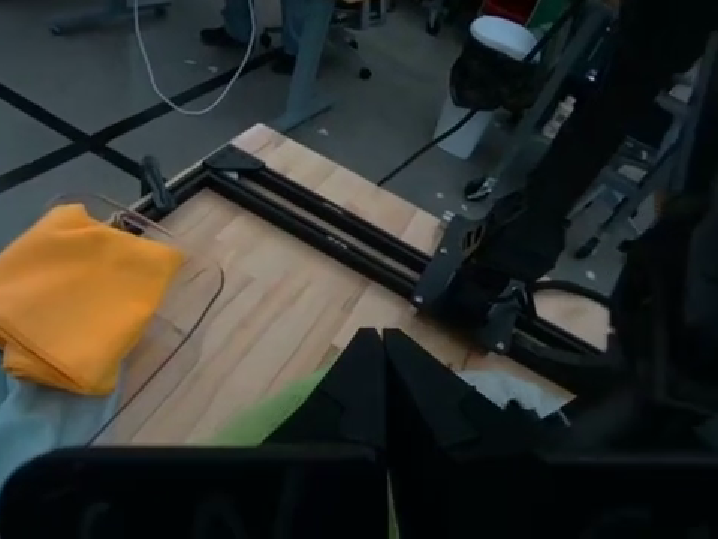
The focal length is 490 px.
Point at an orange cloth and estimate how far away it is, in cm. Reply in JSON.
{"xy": [59, 304], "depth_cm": 37.5}
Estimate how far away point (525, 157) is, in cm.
256.5
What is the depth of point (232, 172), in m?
0.66
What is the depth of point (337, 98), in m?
2.93
